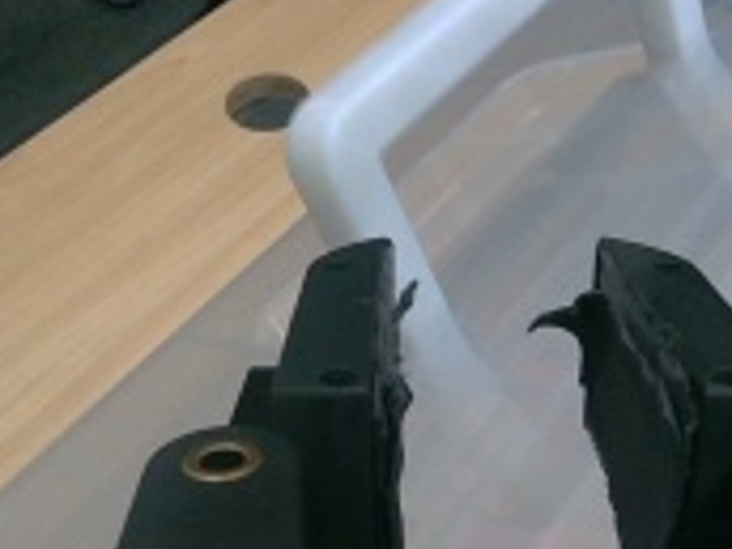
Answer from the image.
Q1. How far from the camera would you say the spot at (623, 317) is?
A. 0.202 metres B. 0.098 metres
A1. B

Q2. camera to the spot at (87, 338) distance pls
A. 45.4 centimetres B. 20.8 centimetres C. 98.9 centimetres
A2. A

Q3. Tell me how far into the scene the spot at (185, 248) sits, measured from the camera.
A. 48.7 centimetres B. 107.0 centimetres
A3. A

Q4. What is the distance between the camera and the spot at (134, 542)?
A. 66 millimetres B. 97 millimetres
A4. A

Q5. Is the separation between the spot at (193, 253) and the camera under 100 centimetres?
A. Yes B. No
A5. A

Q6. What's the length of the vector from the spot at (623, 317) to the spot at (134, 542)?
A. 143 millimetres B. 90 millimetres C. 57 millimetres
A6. C

